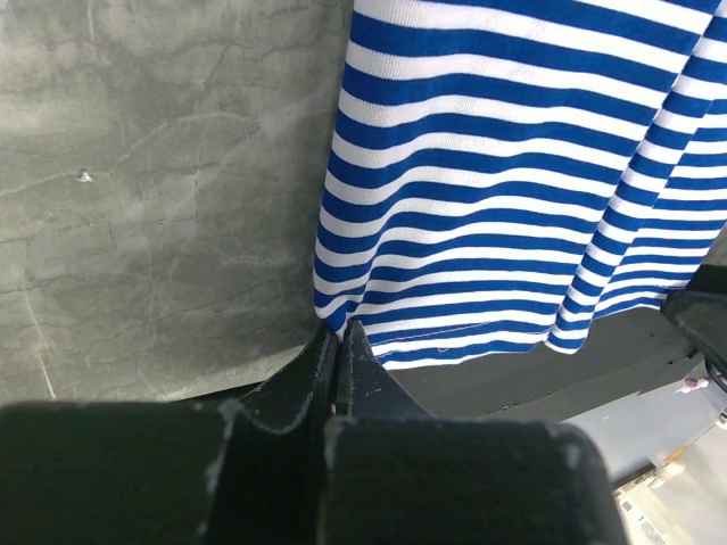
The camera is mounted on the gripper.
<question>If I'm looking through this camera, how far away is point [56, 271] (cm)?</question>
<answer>9.9</answer>
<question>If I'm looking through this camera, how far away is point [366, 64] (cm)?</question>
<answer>9.2</answer>
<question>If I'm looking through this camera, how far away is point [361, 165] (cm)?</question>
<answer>10.4</answer>
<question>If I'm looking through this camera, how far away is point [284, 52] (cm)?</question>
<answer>9.1</answer>
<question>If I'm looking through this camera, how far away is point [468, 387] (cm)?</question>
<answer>22.2</answer>
